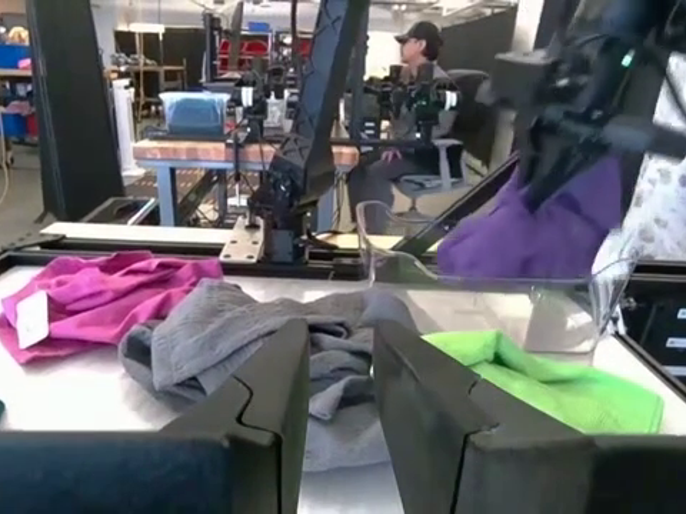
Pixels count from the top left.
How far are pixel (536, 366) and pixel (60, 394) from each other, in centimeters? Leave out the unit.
40.4
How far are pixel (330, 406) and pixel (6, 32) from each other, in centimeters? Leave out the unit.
506.1
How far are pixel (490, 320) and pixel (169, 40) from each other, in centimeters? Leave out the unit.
453.2
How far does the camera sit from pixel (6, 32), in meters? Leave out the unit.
3.836
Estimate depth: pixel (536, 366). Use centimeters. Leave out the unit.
41.2
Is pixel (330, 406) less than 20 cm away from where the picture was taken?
nope
